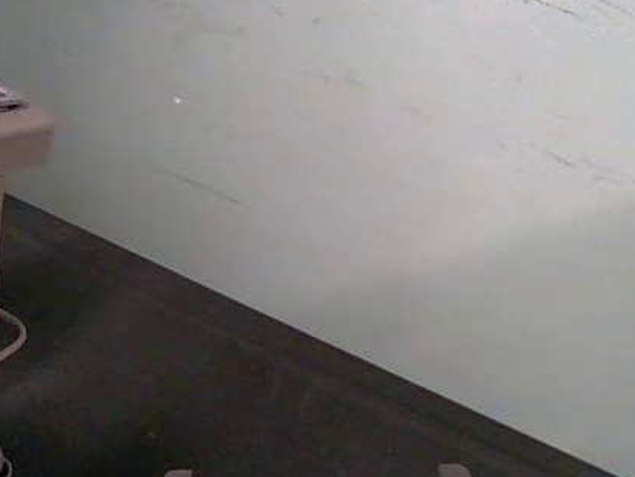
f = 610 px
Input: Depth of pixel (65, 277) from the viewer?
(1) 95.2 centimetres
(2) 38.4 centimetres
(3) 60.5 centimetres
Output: 2
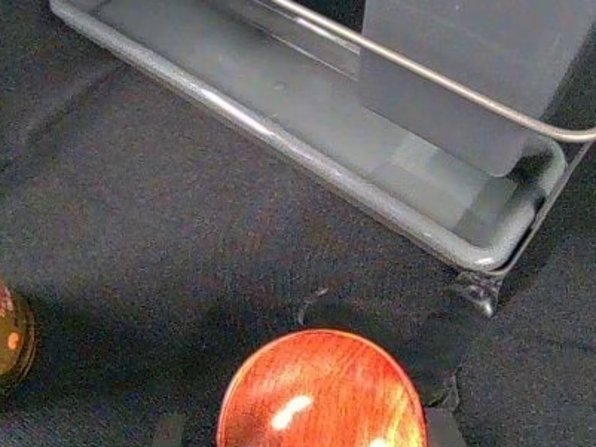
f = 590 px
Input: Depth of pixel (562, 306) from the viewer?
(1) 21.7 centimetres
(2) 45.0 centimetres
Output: 1
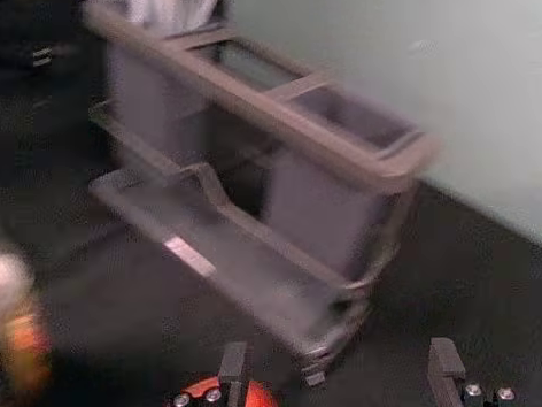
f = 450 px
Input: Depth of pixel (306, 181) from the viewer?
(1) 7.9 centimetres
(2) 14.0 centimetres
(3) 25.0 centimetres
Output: 3
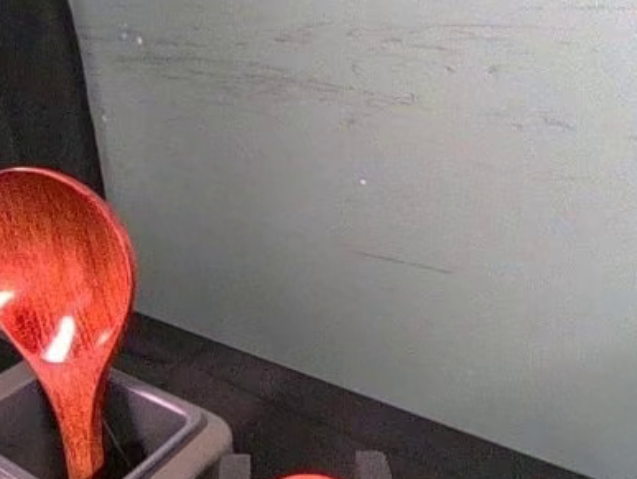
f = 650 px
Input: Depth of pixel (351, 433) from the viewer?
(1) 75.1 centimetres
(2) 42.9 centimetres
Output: 2
